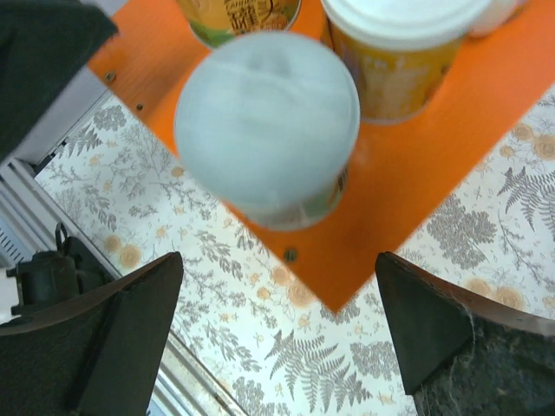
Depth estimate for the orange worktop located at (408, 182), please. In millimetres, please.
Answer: 177 millimetres
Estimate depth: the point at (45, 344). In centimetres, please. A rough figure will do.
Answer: 6 centimetres
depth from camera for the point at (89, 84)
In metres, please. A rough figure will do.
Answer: 0.63 metres
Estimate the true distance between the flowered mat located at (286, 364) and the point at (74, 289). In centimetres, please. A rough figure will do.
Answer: 31 centimetres
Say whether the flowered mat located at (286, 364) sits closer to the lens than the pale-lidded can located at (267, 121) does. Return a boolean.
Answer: False
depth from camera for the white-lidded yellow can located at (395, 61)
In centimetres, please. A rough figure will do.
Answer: 13 centimetres
